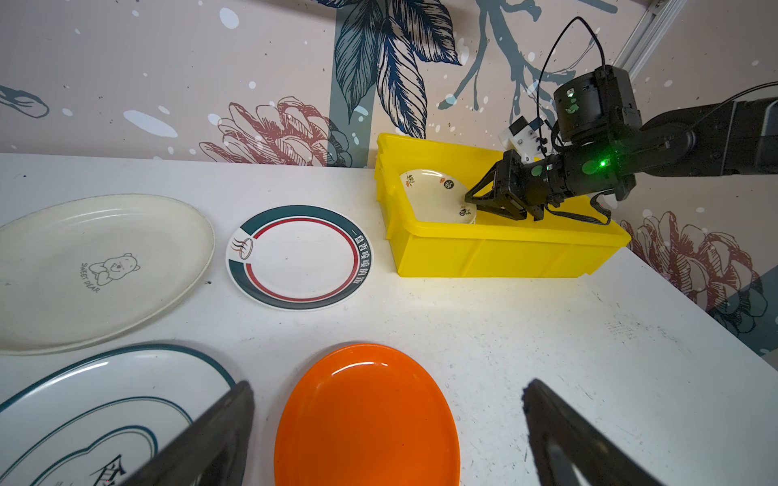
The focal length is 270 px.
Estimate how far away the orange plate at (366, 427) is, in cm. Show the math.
True size ≈ 15.0 cm
Edges: (283, 414), (451, 414)
Size in the image = 451 − 283 = 168 px
Depth = focal length × true size / size in the image = 270 × 15.0 / 168 = 24.1 cm
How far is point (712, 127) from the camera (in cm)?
23.0
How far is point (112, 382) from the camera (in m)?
0.22
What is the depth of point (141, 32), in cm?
36.9
